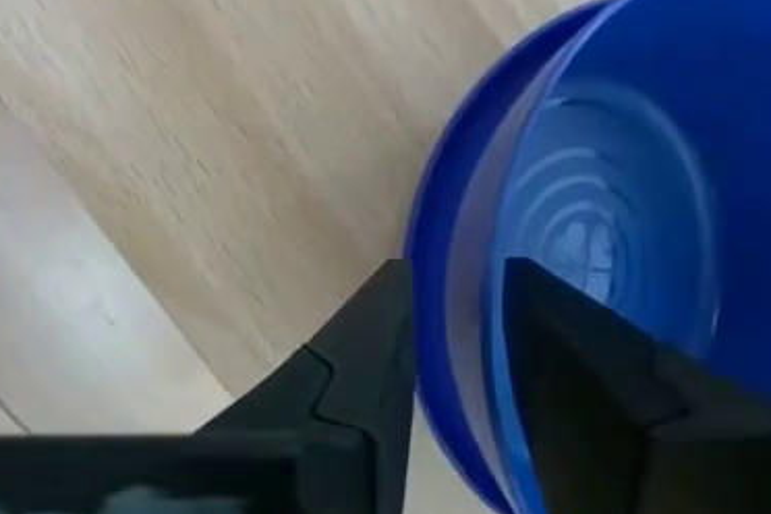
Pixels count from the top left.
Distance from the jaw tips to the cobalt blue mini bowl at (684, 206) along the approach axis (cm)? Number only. 6.3
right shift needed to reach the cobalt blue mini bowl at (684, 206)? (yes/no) Yes.
